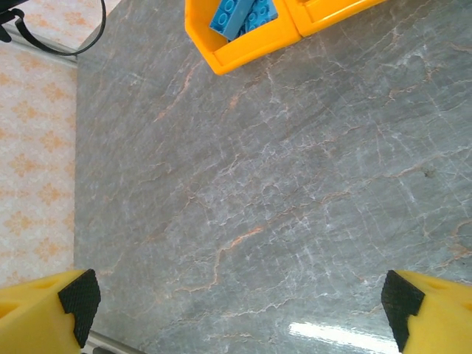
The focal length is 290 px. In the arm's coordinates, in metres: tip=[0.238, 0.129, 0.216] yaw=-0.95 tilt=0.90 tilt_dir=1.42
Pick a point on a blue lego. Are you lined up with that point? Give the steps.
Blue lego: pixel (231, 12)
Going straight down, the gripper lands at: (401, 238)
Gap right in the picture ≈ -0.146 m
Gap up in the picture ≈ 0.248 m
Picture right, in the arm's axes = (cos(yaw), sin(yaw)) = (cos(-0.95), sin(-0.95)) = (0.582, -0.813)
Picture up, in the arm's axes = (-sin(yaw), cos(yaw)) = (0.813, 0.582)
Move = gap right * picture right + gap up * picture up = -0.146 * (0.582, -0.813) + 0.248 * (0.813, 0.582) = (0.117, 0.263) m
Target = tip + move = (0.238, 0.129) + (0.117, 0.263) = (0.355, 0.392) m
Length of the move = sqrt(0.117^2 + 0.263^2) = 0.288 m
Lined up (within 0.02 m)? 0.288 >= 0.02, so no
